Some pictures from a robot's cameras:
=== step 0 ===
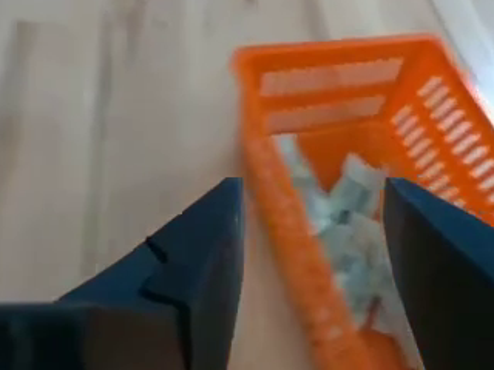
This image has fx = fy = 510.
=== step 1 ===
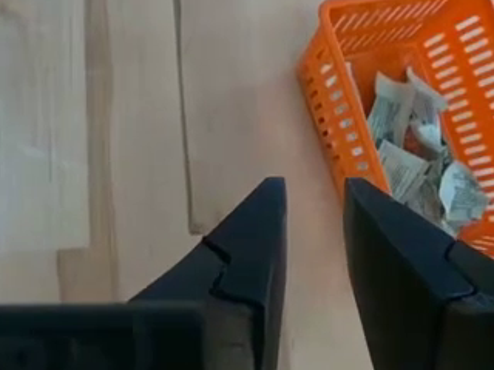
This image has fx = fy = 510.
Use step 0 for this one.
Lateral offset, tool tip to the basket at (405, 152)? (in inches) right 2.2 inches
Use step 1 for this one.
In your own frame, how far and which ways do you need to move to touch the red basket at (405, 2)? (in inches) right 2.1 inches, up 0.9 inches, forward 6.4 inches
